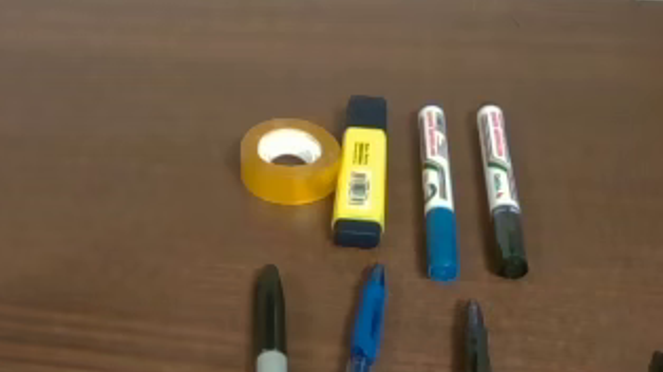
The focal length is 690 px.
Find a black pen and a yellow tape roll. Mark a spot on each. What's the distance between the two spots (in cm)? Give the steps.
Black pen: pixel (478, 339), depth ≈ 29.3 cm
Yellow tape roll: pixel (290, 187), depth ≈ 36.7 cm
Difference across the image ≈ 10.3 cm
Depth difference = 36.7 - 29.3 = 7.4 cm
Straight-line distance = √(difference across the image² + depth difference²) = √(10.3² + 7.4²) = 12.7 cm
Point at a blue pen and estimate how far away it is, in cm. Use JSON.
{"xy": [436, 168], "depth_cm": 37.8}
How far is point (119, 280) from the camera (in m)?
0.324
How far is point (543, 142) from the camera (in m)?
0.427
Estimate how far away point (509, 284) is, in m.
0.329
